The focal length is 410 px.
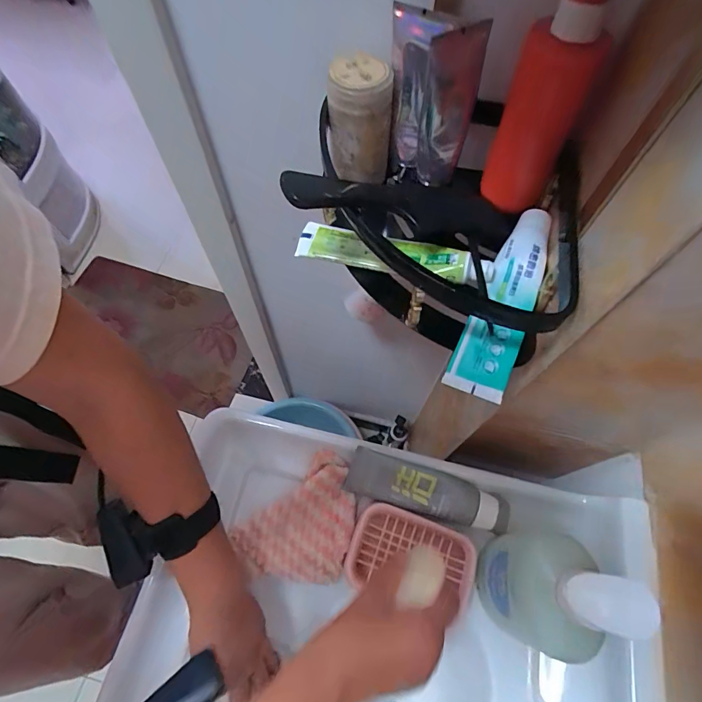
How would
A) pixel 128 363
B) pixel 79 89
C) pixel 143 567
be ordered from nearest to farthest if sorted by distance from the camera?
pixel 128 363
pixel 143 567
pixel 79 89

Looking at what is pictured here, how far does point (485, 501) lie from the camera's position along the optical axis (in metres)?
0.428

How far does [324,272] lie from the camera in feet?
2.556

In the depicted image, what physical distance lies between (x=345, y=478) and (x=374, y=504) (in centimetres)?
4.2

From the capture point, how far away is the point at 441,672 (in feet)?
1.653

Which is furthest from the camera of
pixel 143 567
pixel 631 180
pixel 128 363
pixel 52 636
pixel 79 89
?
pixel 79 89

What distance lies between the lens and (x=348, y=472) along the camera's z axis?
44.3 centimetres

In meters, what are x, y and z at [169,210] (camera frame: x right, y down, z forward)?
(-0.730, -0.567, 1.643)

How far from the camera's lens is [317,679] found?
0.269 m

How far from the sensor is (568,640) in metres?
0.295

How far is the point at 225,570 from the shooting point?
1.189 feet

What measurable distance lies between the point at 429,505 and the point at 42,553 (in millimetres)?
571

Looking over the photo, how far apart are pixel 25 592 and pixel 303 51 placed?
701 millimetres

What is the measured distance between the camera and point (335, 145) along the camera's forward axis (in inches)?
14.22

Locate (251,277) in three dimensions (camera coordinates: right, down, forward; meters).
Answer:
(-0.163, -0.120, 0.668)

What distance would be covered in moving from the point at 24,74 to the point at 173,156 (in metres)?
1.643

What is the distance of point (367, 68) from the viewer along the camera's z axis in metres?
0.323

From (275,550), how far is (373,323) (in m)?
0.327

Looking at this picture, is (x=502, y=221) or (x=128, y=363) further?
(x=502, y=221)

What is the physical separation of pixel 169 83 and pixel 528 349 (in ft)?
1.366

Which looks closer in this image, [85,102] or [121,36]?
[121,36]

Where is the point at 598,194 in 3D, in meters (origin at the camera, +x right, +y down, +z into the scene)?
(0.167, -0.105, 0.275)

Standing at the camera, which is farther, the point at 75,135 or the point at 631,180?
the point at 75,135
